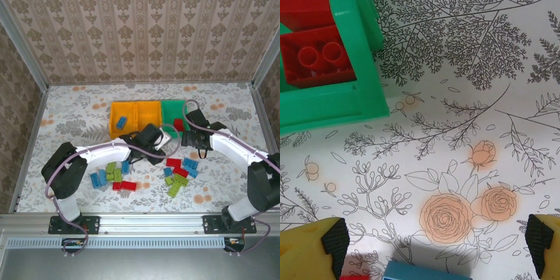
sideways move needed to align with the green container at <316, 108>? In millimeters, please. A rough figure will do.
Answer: Left: 69 mm.
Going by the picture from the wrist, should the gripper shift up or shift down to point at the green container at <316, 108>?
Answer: Up.
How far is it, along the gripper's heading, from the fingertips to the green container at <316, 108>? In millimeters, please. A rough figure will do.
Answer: 58 mm.
